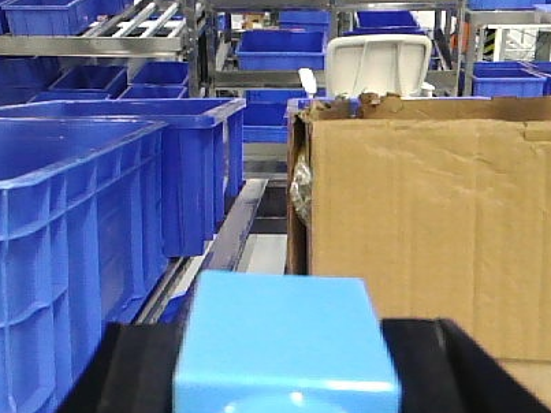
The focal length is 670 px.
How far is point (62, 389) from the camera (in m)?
0.43
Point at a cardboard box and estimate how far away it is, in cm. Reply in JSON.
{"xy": [539, 222], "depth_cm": 43.0}
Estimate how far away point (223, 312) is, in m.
0.10
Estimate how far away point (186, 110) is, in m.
1.14
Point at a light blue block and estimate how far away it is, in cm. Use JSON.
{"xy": [286, 387], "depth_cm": 8.7}
